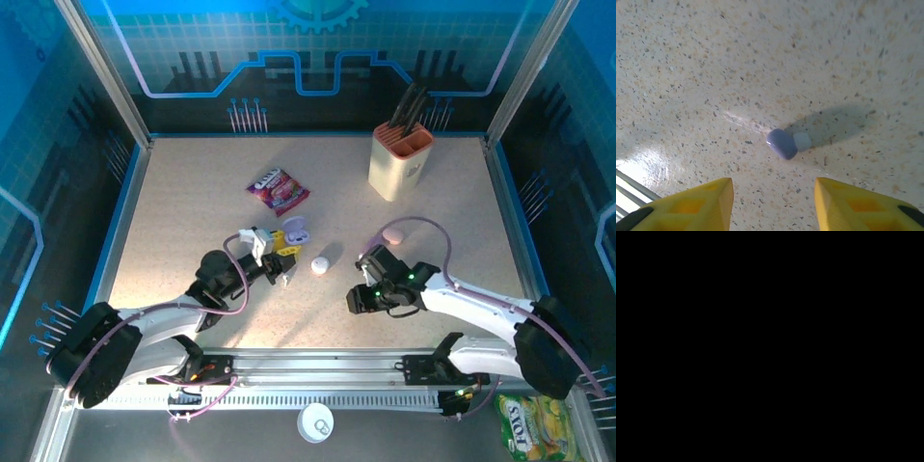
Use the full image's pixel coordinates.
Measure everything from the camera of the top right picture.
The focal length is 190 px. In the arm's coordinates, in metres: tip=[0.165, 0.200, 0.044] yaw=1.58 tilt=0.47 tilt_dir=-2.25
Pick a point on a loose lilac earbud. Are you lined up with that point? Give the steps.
Loose lilac earbud: at (783, 143)
Where the gripper would land: (793, 160)
Offset right in the image ~ -0.003 m
Offset up in the image ~ 0.016 m
Image right, in the arm's axes = (cos(yaw), sin(yaw)) = (cos(1.58), sin(1.58)) = (-0.009, 1.000)
Image up, in the arm's axes = (-sin(yaw), cos(yaw)) = (-1.000, -0.009)
Move = offset right * image right + offset up * image up = -0.003 * (-0.009, 1.000) + 0.016 * (-1.000, -0.009) = (-0.016, -0.003) m
Goal = tip + move = (0.165, 0.200) + (-0.016, -0.003) = (0.149, 0.197) m
Distance to move = sqrt((-0.016)**2 + (-0.003)**2) = 0.016 m
Lined up (within 0.02 m)? 0.016 < 0.02, so yes
